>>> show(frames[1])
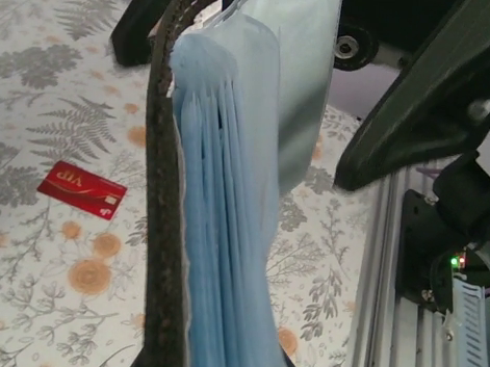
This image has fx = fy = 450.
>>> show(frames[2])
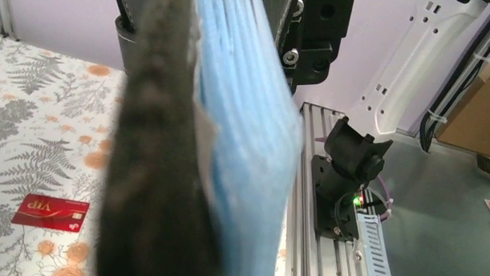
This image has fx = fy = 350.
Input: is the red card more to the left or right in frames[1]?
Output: Left.
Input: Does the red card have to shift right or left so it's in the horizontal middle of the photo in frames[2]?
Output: Right.
